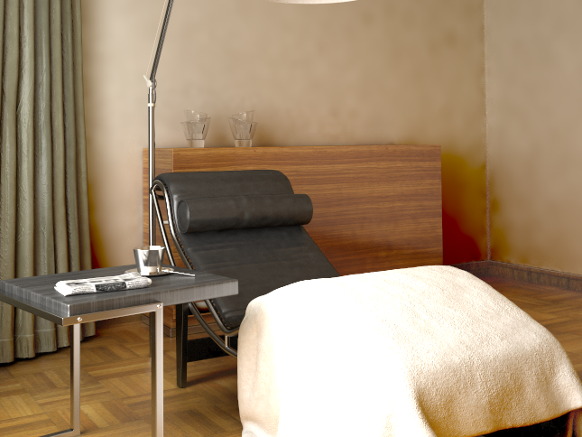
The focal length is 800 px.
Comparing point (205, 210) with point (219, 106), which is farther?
point (219, 106)

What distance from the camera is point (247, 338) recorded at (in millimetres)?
2574

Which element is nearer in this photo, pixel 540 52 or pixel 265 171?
pixel 265 171

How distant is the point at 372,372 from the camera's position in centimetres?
202

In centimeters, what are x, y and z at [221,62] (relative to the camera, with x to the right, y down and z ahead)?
(-39, -87, 440)

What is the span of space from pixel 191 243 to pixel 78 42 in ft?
4.25

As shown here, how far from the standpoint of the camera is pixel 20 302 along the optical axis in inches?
89.0

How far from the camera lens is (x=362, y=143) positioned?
4911 millimetres

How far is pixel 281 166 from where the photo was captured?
13.6 feet

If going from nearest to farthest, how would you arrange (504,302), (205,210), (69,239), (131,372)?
(504,302), (205,210), (131,372), (69,239)

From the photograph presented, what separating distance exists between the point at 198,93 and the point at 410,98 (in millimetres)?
1469

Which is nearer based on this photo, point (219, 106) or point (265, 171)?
point (265, 171)

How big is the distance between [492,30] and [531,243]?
4.79ft

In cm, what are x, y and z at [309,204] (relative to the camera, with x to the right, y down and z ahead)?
(8, -6, 335)

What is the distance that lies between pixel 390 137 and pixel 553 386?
2.99 meters

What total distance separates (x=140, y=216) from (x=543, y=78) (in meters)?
2.64

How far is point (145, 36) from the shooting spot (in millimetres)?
4174

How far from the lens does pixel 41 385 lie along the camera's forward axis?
3.20m

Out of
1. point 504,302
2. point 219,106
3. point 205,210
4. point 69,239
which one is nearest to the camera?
point 504,302

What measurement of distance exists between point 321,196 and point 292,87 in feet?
2.50

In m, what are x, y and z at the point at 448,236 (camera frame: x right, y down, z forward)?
(1.04, 0.12, 5.30)

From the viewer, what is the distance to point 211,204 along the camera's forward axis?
314cm

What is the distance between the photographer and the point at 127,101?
416cm
